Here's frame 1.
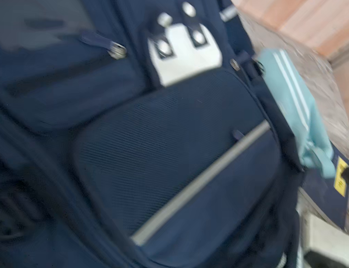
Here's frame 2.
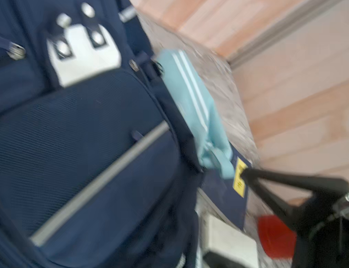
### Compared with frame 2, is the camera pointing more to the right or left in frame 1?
left

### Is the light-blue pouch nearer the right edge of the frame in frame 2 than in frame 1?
no

